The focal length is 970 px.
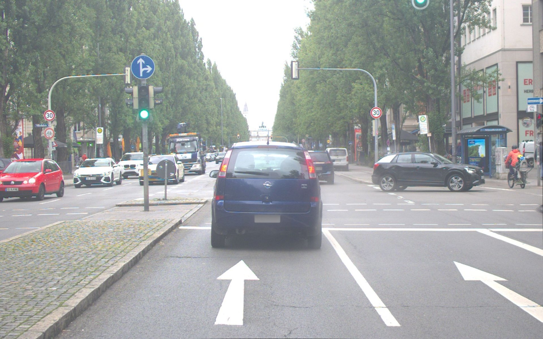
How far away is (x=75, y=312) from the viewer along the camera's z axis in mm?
8341

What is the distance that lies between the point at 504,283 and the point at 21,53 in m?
51.7

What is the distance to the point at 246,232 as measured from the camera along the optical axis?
1386 cm

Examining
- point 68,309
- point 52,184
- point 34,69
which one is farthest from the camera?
point 34,69

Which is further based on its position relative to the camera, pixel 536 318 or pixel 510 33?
pixel 510 33

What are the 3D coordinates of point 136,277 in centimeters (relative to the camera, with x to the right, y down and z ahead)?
(-155, 129, 1132)

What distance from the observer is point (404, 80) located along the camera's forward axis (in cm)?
6302

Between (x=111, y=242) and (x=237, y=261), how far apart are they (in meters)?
2.46

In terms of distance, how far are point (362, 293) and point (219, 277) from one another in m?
1.95

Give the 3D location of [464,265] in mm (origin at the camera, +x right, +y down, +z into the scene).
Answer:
(2578, 1306, 12846)

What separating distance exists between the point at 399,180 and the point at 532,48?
37.7 meters

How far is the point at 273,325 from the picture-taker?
27.4 feet

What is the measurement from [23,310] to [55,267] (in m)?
2.98

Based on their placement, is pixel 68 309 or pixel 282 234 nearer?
pixel 68 309

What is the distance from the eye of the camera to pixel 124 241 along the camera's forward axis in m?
14.4

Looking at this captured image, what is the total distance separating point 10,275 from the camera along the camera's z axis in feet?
35.2

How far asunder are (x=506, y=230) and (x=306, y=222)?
609cm

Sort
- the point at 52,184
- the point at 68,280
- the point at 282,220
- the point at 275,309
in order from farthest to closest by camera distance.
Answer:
the point at 52,184 → the point at 282,220 → the point at 68,280 → the point at 275,309

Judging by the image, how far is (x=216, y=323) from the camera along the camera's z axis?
339 inches

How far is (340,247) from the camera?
48.8 ft

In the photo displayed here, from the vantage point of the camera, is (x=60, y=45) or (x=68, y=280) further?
(x=60, y=45)

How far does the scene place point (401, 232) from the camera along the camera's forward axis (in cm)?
1797

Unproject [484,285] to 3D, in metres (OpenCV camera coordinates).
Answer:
(2.43, 1.34, 10.94)
